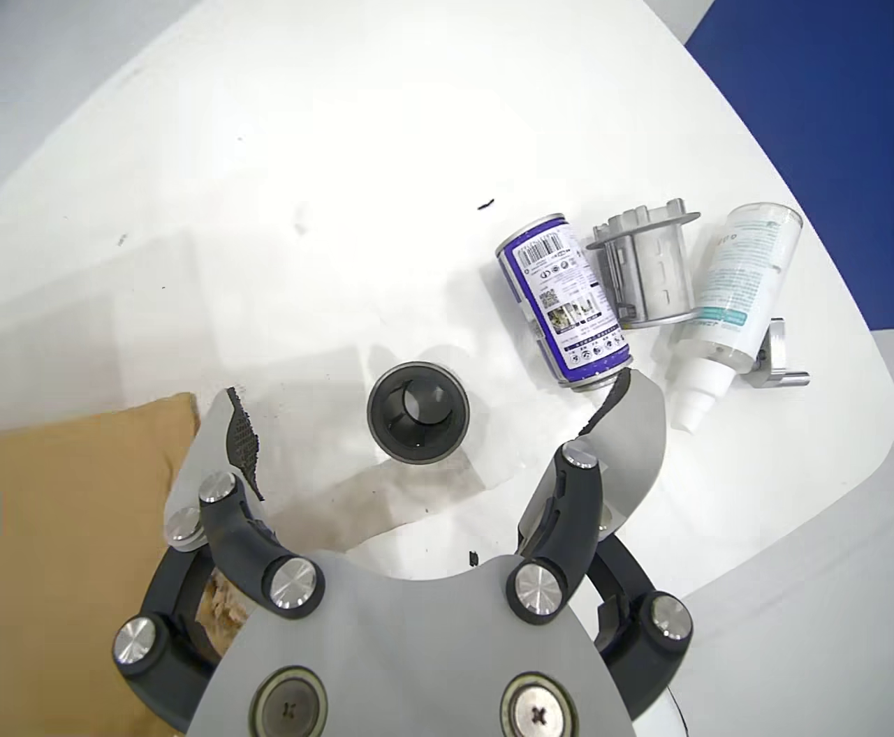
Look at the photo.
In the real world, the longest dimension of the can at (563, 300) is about 9.3 centimetres.
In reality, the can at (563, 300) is 4.4 centimetres wide.
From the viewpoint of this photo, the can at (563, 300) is 18.0 centimetres away.
